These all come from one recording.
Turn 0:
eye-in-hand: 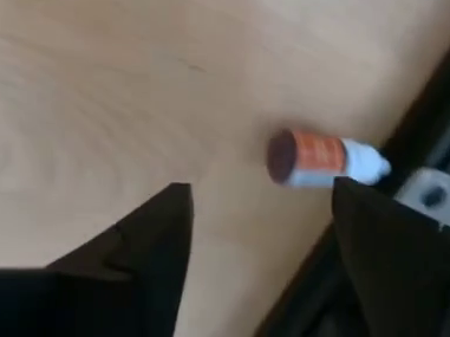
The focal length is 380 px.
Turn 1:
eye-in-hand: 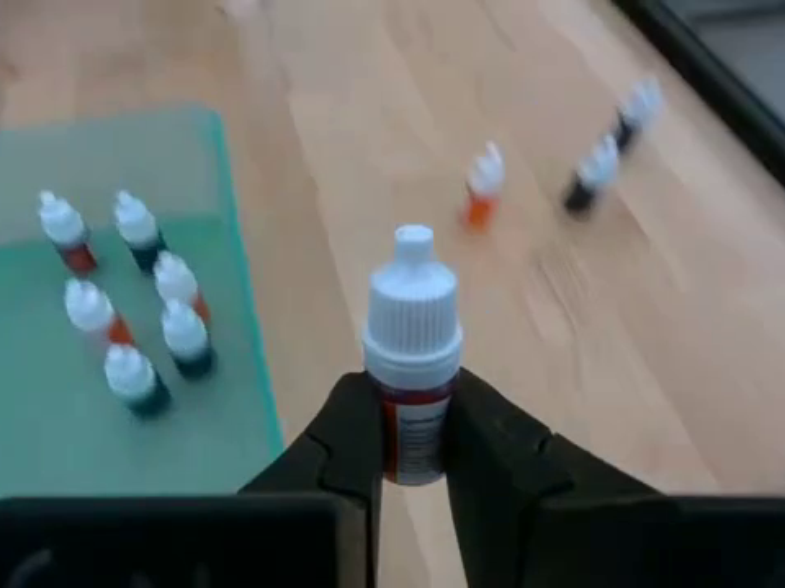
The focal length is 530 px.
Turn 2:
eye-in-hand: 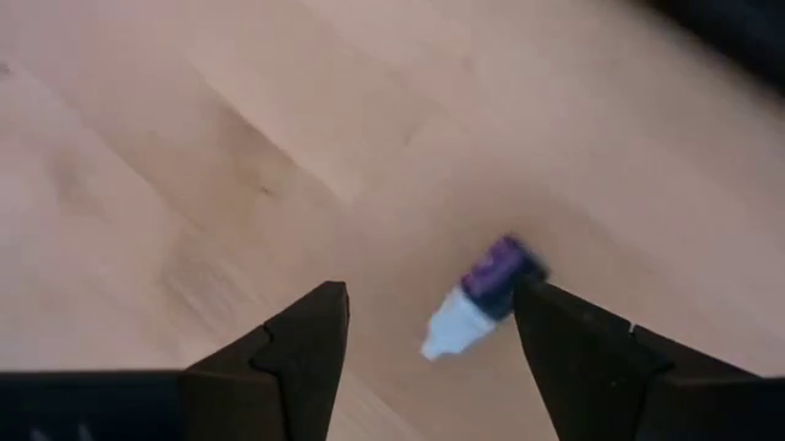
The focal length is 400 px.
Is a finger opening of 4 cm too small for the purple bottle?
No.
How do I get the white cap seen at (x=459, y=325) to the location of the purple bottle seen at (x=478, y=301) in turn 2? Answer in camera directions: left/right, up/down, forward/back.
0.5 cm to the right; 0.9 cm up; 0.6 cm back.
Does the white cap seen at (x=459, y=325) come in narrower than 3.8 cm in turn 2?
Yes.
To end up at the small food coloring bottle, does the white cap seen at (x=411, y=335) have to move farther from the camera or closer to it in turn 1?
Farther.
